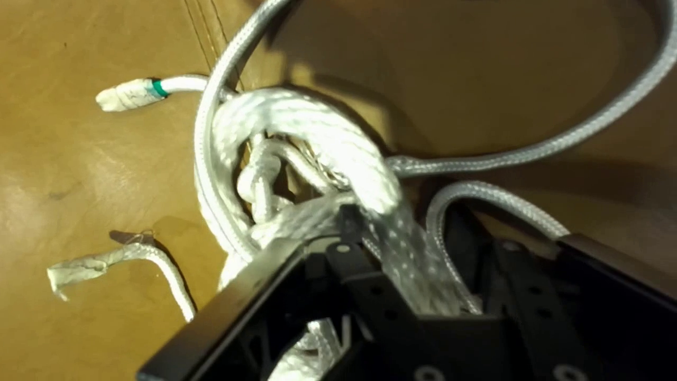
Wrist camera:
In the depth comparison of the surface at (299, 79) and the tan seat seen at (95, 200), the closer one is the surface at (299, 79).
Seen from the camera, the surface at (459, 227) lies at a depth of 15 centimeters.
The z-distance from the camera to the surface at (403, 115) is 16 centimeters.
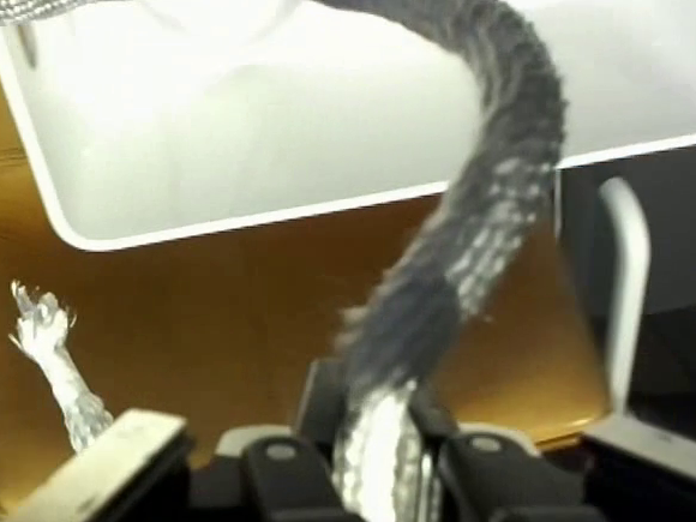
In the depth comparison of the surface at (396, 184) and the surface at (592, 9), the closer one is the surface at (396, 184).
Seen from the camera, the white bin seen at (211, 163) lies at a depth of 53 centimeters.
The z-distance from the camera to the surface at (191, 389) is 50 centimeters.
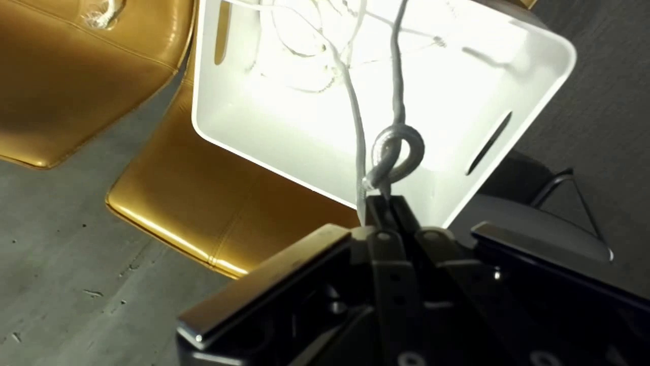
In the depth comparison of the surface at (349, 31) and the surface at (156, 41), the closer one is the surface at (349, 31).
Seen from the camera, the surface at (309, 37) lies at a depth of 56 centimeters.
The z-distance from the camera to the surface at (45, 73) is 58 centimeters.
